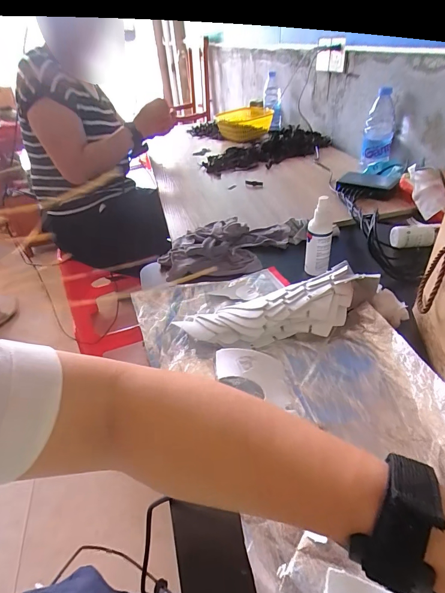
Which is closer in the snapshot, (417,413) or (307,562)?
(307,562)

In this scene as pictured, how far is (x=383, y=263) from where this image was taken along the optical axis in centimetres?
57.8

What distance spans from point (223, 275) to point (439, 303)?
0.329 metres

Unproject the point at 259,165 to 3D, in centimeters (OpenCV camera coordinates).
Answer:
(11.2, -39.9, 106.2)

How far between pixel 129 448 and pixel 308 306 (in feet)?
1.048

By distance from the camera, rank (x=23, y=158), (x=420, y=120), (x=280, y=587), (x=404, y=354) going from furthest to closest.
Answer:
(x=23, y=158) → (x=420, y=120) → (x=404, y=354) → (x=280, y=587)

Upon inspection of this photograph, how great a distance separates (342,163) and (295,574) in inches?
43.68

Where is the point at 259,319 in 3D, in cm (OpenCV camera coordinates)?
(4.9, 3.1, 46.6)

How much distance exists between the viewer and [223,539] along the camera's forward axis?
0.296 m

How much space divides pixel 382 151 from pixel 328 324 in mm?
682

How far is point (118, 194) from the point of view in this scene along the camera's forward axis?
3.771ft

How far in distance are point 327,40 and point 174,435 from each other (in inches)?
52.33

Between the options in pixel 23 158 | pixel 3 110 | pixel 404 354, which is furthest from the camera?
pixel 23 158

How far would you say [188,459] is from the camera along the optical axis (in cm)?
20.0

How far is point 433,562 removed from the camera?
0.152 meters

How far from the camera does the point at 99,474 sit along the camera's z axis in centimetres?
102.4

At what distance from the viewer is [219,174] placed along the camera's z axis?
39.99 inches

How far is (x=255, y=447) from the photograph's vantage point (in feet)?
0.617

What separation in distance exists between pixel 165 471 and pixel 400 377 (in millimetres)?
315

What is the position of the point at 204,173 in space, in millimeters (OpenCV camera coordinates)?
(-53, -367, 1040)

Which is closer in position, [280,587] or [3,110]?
[280,587]

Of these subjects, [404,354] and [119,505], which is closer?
[404,354]

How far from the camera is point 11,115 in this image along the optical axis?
5.741 feet
